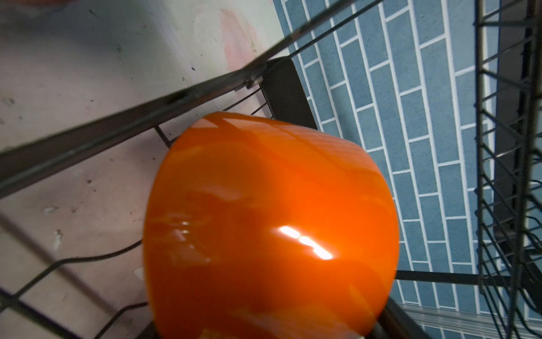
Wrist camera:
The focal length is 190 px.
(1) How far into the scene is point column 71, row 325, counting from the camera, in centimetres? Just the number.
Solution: 9.6
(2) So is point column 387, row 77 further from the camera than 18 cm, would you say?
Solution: Yes.
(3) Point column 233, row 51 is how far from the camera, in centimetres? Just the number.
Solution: 24.8
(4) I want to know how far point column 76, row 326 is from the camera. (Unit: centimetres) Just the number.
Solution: 9.8
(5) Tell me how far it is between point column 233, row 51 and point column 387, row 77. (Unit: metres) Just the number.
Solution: 0.306
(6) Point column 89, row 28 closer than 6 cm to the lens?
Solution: No.
